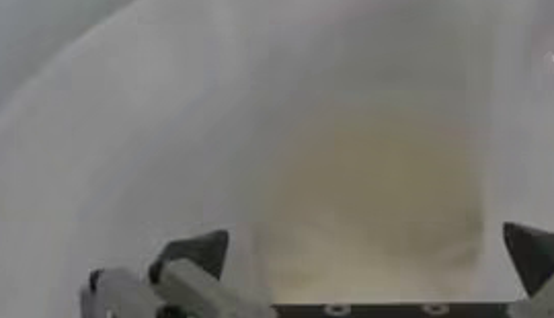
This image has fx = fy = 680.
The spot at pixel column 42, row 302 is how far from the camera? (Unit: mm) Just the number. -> 234
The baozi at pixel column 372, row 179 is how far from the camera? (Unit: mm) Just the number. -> 246
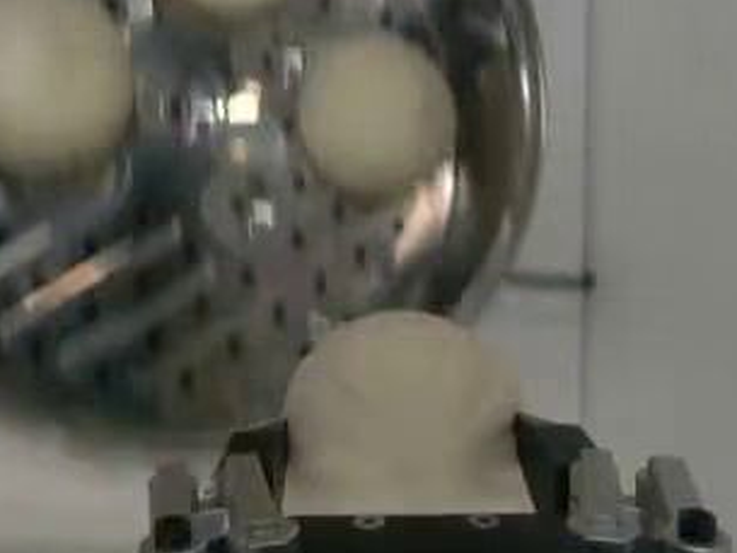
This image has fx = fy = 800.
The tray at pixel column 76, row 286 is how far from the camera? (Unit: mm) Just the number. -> 336
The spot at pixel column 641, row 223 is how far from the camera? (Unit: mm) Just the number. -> 532
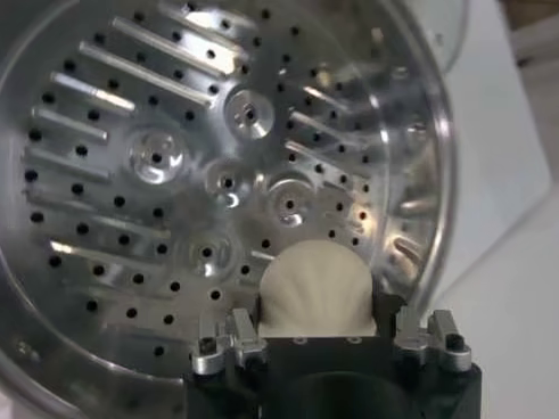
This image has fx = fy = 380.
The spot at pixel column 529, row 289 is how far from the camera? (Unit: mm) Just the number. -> 465
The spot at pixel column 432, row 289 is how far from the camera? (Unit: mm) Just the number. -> 247
